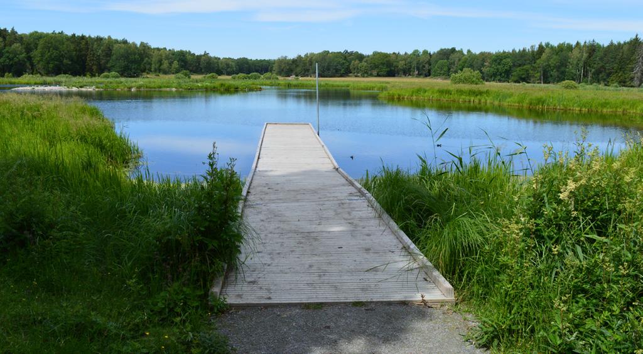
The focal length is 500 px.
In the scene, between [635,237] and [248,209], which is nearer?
[635,237]

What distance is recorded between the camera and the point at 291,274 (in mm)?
3994

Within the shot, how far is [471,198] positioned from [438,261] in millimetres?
1364

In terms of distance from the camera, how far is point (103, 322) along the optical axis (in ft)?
9.72

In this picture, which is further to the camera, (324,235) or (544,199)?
(324,235)

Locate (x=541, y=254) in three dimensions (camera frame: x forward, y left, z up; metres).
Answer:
(3.44, -1.51, -0.53)

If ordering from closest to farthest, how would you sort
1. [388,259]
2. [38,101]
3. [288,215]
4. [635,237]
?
1. [635,237]
2. [388,259]
3. [288,215]
4. [38,101]

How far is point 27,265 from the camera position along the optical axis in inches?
146

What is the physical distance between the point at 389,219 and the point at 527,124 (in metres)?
18.0

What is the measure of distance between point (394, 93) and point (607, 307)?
36608 millimetres

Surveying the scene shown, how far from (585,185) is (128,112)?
24736mm

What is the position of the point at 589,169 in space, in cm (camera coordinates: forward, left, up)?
(356, -190, 5)

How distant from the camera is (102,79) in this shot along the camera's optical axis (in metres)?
67.1

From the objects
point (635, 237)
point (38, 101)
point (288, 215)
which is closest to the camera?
point (635, 237)

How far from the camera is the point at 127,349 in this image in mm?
2727

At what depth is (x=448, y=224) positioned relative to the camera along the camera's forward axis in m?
4.37

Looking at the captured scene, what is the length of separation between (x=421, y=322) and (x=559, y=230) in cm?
114

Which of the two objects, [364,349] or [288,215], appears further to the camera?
[288,215]

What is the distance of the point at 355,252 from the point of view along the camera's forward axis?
14.6ft

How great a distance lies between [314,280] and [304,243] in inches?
31.9

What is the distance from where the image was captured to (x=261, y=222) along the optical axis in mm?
5281

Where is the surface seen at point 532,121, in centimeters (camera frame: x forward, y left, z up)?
(2233, -941, 250)

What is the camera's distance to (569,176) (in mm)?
3611
